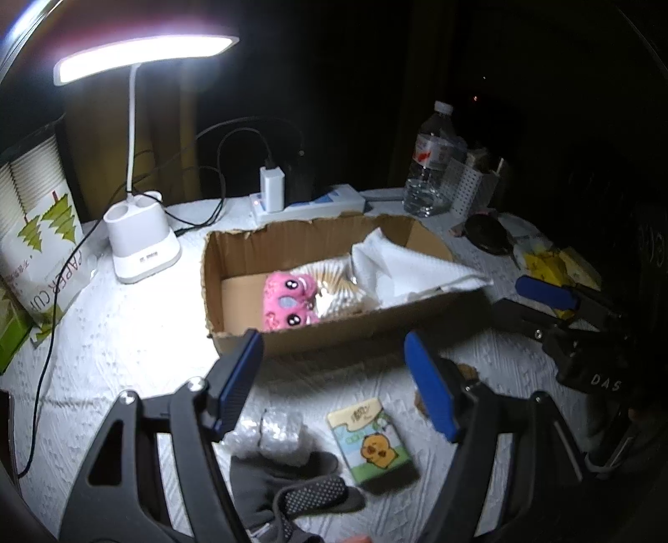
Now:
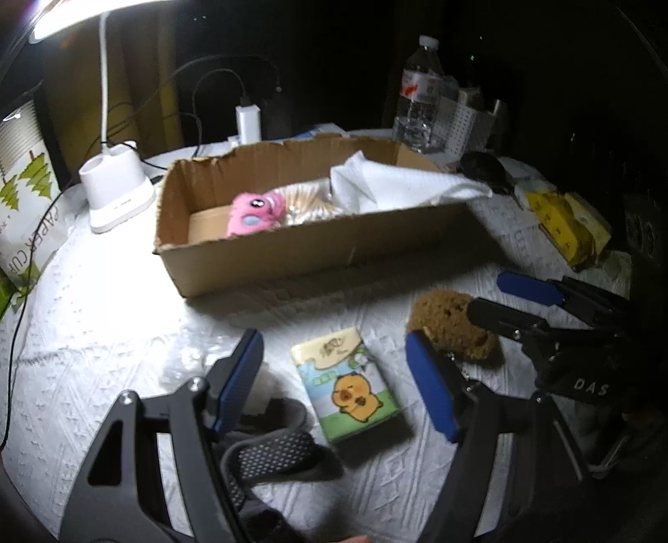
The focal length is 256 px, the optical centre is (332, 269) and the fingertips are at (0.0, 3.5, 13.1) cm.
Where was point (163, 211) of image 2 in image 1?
[207, 290]
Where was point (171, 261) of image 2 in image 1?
[224, 344]
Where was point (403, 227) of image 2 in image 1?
[416, 311]
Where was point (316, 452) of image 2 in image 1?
[346, 491]
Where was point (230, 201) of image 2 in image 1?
[260, 273]
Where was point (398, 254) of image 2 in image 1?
[409, 326]
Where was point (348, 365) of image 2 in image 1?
[372, 428]
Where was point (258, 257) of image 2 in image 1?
[298, 340]
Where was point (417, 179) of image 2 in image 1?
[430, 266]
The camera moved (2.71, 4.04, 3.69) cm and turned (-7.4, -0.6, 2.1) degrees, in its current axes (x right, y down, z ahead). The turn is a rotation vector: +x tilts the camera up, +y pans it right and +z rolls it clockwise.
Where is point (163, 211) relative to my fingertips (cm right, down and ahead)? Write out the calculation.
In image 1: (207, 290)
Lens distortion: too large to triangulate
Depth by eye ~ 16.6 cm
Right of the camera ~ -13.3 cm
Down from the camera ~ -4.5 cm
From the fingertips = (right, down, depth) - fingertips = (-13.3, -4.5, 16.6) - (0.0, 3.5, 13.1) = (-13.3, -8.0, 3.5) cm
Between the fingers? no
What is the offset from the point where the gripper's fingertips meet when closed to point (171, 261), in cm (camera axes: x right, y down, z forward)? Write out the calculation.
In image 1: (224, 344)
Lens distortion: too large to triangulate
Depth by eye ~ 14.2 cm
Right of the camera ~ -10.4 cm
Down from the camera ~ -0.5 cm
From the fingertips = (right, down, depth) - fingertips = (-10.4, -0.5, 14.2) - (0.0, 3.5, 13.1) = (-10.4, -4.0, 1.1) cm
Between the fingers? no
